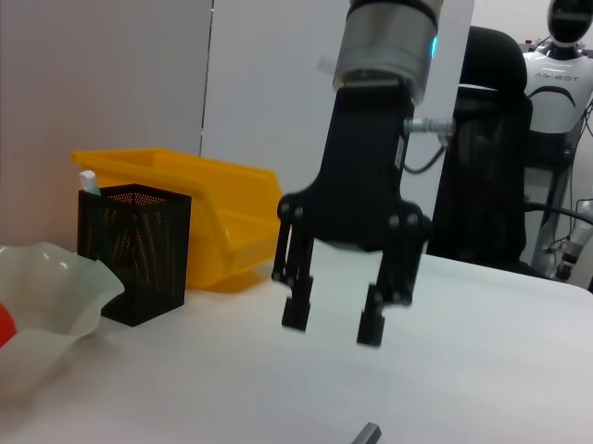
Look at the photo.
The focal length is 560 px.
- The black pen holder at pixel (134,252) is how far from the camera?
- I'd estimate 0.483 m.
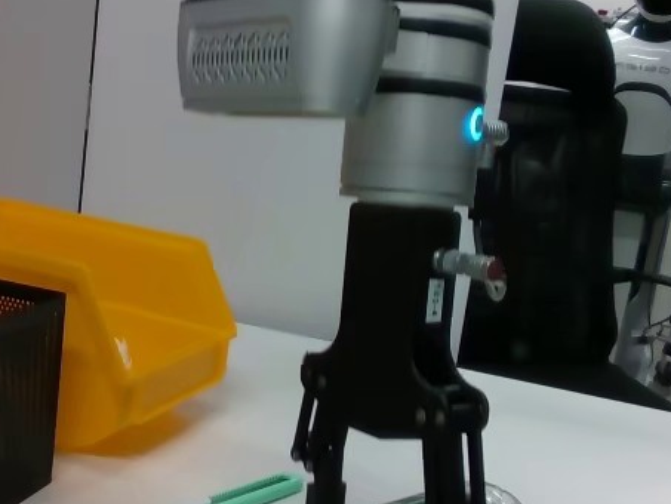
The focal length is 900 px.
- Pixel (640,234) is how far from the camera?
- I'd estimate 2.471 m.
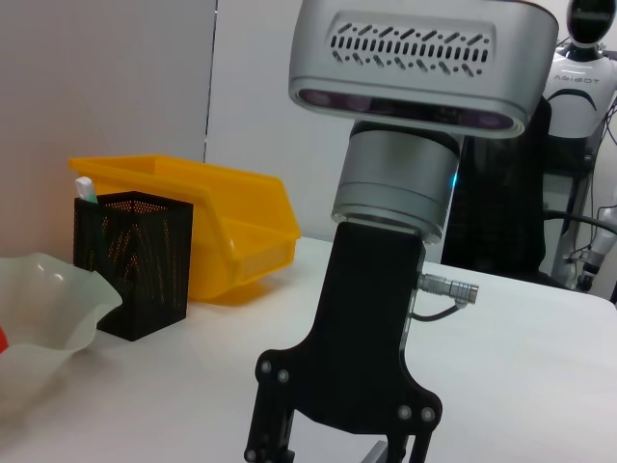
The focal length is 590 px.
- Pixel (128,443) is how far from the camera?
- I'd estimate 0.355 m.
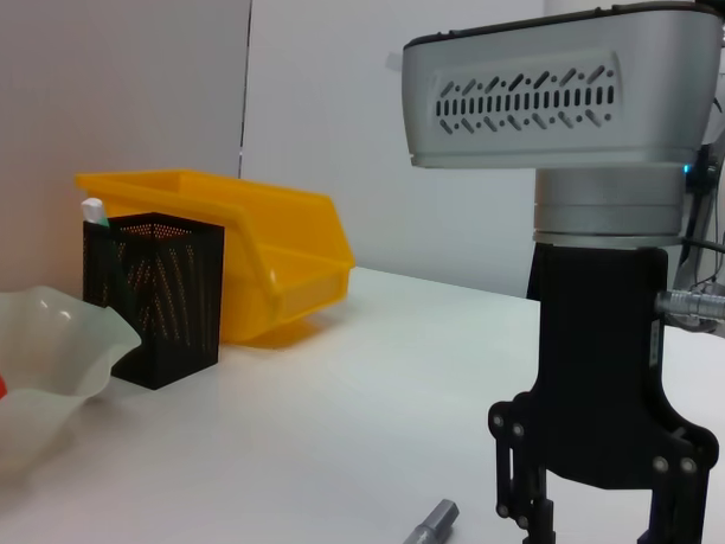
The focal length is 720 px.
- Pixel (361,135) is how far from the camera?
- I'd estimate 0.928 m.
